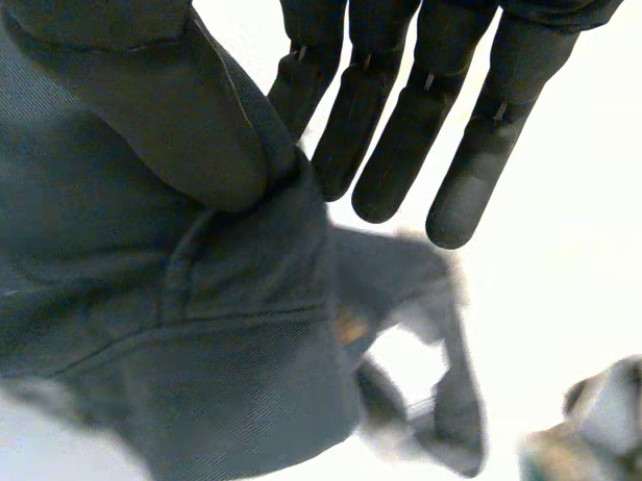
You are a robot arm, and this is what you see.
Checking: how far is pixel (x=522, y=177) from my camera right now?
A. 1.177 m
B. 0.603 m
B
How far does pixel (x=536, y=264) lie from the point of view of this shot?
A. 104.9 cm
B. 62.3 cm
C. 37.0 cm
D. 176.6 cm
B
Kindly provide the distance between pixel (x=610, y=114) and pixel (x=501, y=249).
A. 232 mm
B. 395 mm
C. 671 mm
A
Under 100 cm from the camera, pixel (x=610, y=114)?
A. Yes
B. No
A
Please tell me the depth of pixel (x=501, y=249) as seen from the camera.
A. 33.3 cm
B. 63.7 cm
B
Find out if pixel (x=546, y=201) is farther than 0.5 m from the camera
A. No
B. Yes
B
